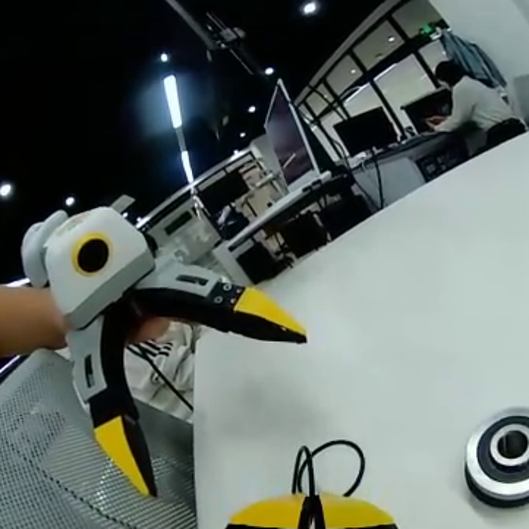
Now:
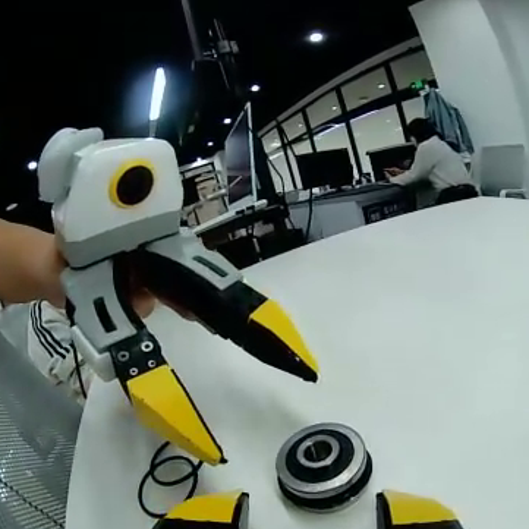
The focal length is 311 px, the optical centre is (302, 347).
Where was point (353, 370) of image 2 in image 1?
[501, 338]
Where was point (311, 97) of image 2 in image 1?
[327, 66]
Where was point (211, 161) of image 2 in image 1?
[249, 151]
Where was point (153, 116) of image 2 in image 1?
[175, 122]
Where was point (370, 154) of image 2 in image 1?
[405, 108]
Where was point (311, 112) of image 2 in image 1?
[332, 80]
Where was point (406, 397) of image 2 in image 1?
out of view
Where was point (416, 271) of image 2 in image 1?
[516, 218]
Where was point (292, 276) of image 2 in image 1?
[384, 243]
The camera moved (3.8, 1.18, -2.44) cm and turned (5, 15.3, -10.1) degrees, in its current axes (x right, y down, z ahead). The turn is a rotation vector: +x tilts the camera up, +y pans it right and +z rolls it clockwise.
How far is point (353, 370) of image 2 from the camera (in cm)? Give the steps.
Match in image 1: (501, 338)
Lens distortion: too large to triangulate
Depth by eye ≈ 21.4 cm
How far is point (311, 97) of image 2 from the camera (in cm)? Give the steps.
Match in image 1: (327, 66)
Lens distortion: too large to triangulate
Depth by eye ≈ 330.5 cm
